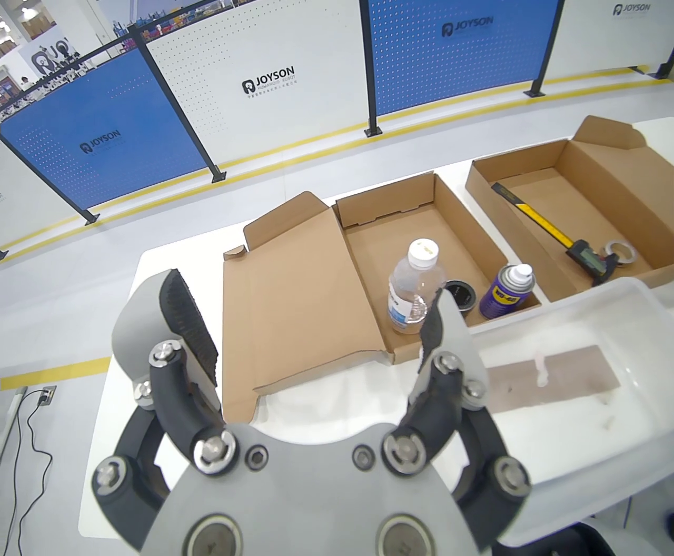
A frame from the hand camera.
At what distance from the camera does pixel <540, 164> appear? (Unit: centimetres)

Approximately 51.1 cm.

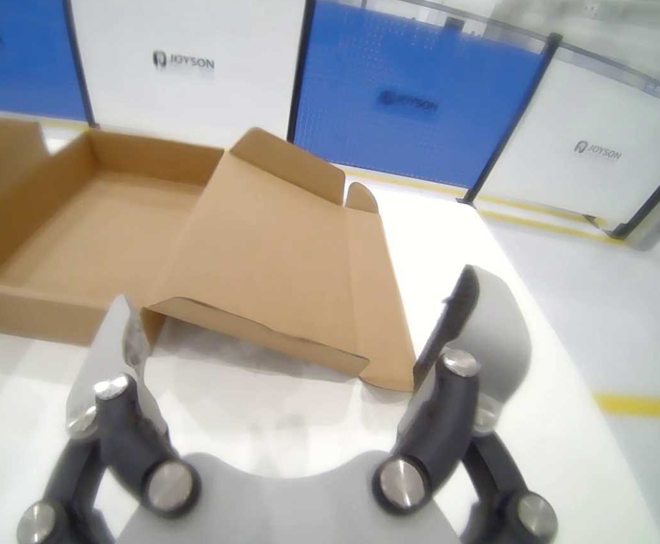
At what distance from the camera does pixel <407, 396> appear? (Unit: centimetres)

Approximately 30.3 cm.

